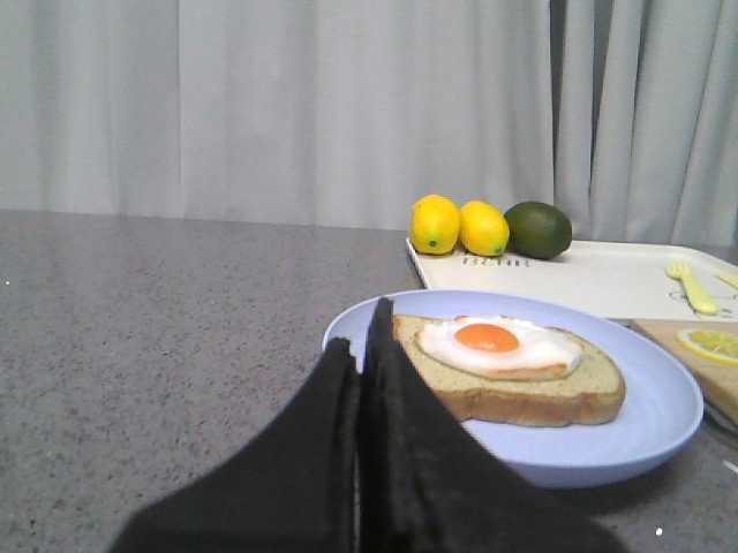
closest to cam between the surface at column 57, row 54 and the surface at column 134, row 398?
the surface at column 134, row 398

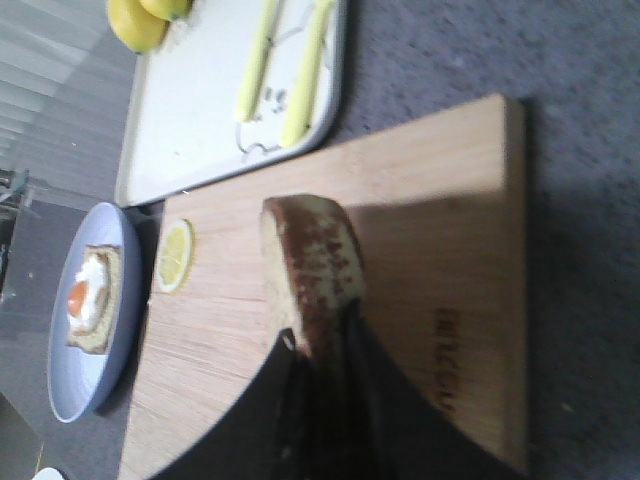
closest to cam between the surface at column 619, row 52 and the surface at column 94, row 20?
the surface at column 619, row 52

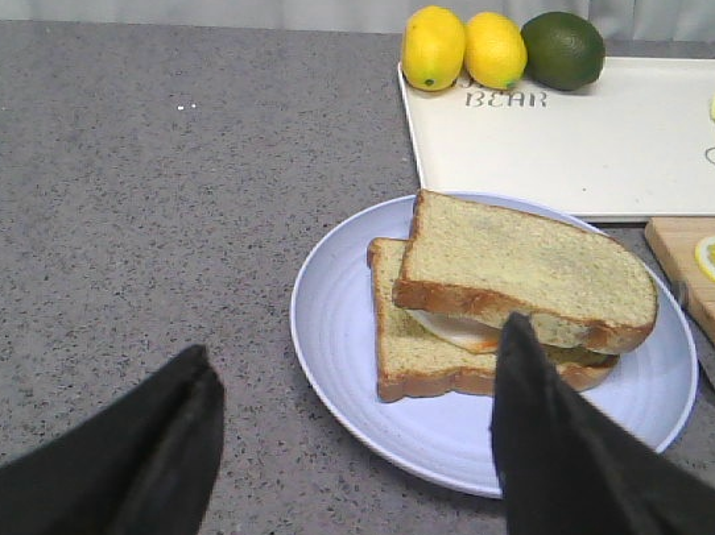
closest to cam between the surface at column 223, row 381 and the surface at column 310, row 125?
the surface at column 223, row 381

